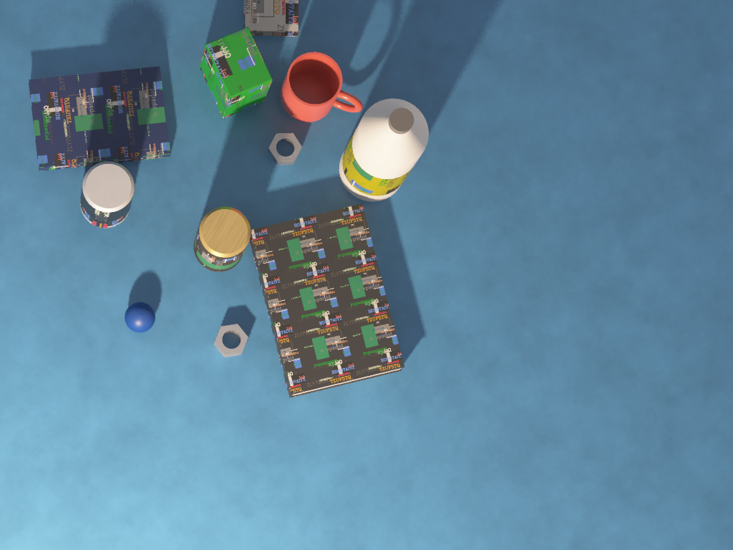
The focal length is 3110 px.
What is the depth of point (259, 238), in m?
4.051
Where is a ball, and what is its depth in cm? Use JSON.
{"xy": [139, 317], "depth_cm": 401.1}
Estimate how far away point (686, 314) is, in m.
4.137
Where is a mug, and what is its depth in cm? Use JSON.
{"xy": [315, 88], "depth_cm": 412.4}
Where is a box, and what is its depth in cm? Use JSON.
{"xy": [235, 72], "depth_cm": 398.4}
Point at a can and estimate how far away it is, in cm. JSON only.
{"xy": [107, 194], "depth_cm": 394.9}
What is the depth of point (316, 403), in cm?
406.0
